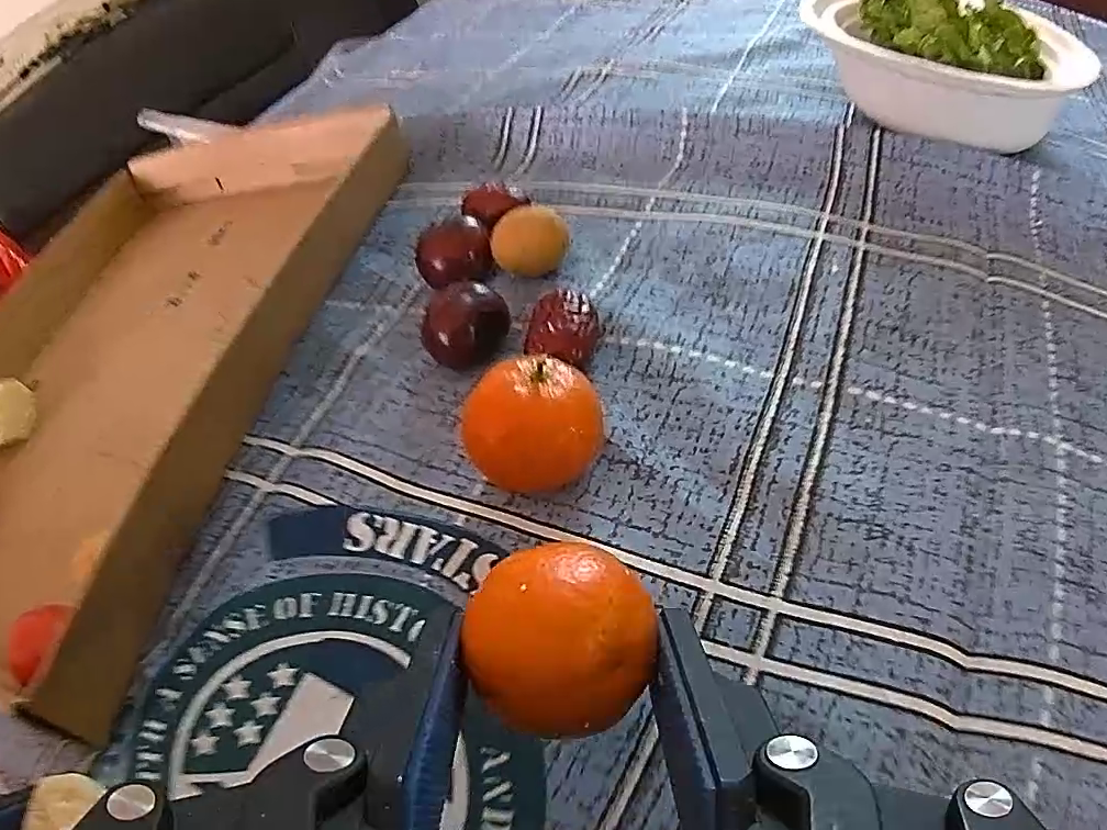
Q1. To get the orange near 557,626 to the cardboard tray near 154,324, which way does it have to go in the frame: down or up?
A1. Up

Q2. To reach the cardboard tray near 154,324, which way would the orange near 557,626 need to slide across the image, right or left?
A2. Left

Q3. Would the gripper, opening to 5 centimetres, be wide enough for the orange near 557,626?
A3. Yes

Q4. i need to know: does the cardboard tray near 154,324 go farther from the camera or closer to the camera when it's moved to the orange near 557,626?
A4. Closer

